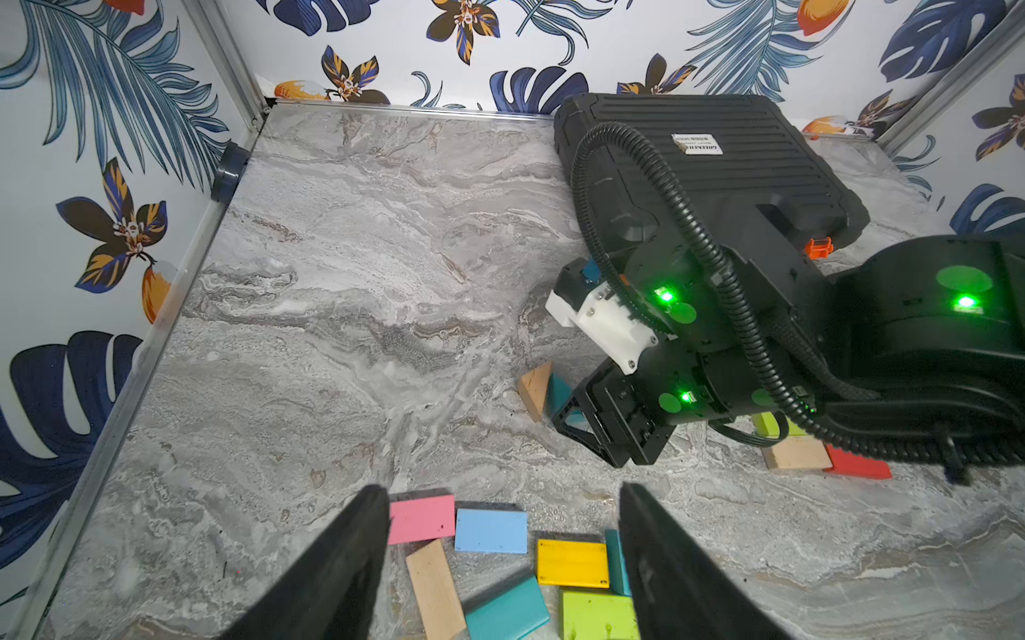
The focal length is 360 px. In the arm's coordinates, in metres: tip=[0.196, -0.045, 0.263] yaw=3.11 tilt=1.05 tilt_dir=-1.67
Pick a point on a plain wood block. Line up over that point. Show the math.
Plain wood block: pixel (439, 605)
Where the gripper would land: (470, 537)
Gap right in the picture ≈ -0.022 m
Gap up in the picture ≈ -0.043 m
Picture right, in the arm's axes = (cos(yaw), sin(yaw)) = (cos(3.11), sin(3.11)) = (-1.000, 0.032)
Picture up, in the arm's axes = (-sin(yaw), cos(yaw)) = (-0.032, -1.000)
Move = gap right · picture right + gap up · picture up = -0.022 · (-1.000, 0.032) + (-0.043) · (-0.032, -1.000) = (0.023, 0.042) m
Goal = tip + move = (0.196, -0.045) + (0.023, 0.042) = (0.219, -0.003) m
Distance to move = √(0.023² + 0.042²) = 0.048 m
Lined up already (within 0.02 m)? 0.048 ≥ 0.02, so no
